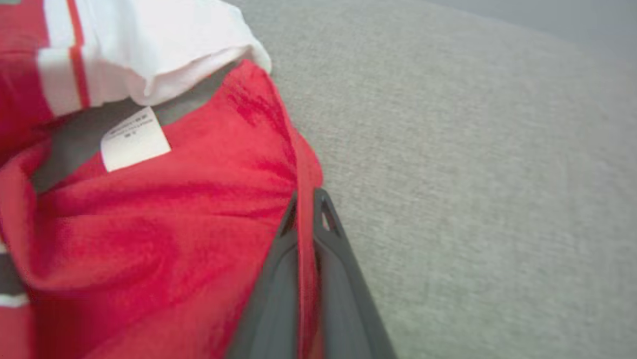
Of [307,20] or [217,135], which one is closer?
[217,135]

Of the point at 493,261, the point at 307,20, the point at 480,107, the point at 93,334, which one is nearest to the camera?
the point at 93,334

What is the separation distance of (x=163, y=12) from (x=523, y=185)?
0.20 meters

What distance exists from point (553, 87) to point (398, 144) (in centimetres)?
12.3

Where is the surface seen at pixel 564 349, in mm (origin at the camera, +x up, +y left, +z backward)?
(-65, -94, -96)

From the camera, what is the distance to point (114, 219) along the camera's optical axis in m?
0.10

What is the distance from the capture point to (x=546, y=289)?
4.16 inches

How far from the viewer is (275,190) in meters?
0.11

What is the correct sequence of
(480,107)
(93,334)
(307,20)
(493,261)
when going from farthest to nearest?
(307,20) > (480,107) > (493,261) > (93,334)

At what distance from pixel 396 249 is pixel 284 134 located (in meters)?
0.07

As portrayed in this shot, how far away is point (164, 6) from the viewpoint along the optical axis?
0.427ft

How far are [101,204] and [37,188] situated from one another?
39 mm

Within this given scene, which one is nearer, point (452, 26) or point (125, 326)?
point (125, 326)

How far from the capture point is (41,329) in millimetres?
86

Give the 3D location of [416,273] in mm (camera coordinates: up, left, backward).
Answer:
(-38, -39, -105)

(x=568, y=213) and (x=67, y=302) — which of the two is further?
(x=568, y=213)

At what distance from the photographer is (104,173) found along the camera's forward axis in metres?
0.12

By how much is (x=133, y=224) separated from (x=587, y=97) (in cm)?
26.5

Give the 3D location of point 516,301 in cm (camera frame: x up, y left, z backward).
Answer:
(-4.8, -7.9, -10.3)

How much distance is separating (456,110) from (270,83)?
103mm

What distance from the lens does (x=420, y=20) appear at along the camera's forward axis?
0.20 metres

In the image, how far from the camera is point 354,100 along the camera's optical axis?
147 mm

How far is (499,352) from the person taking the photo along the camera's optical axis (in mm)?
95
